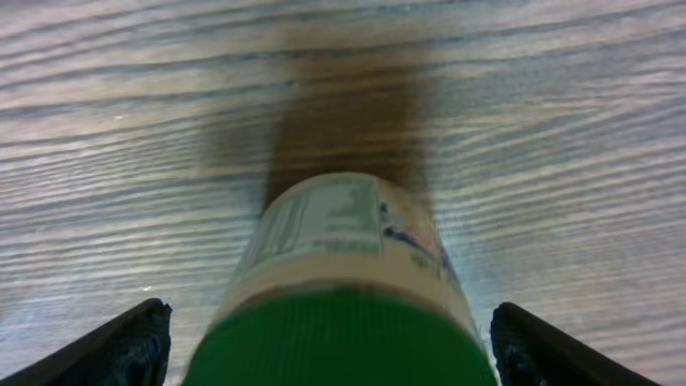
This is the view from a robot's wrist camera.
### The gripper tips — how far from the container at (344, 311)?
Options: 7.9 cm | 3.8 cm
3.8 cm

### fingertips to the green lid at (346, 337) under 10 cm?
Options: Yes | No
Yes

